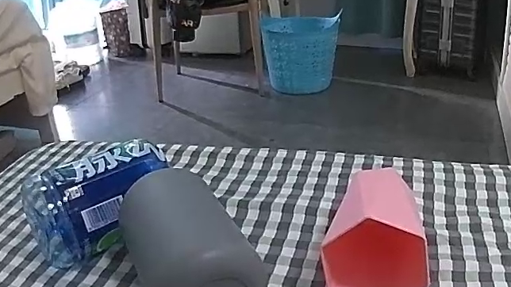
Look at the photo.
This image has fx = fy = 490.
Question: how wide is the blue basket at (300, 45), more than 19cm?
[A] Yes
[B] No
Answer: [A]

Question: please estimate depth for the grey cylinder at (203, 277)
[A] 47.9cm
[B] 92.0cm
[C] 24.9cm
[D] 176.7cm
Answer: [C]

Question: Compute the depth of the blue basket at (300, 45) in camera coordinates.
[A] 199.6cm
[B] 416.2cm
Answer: [A]

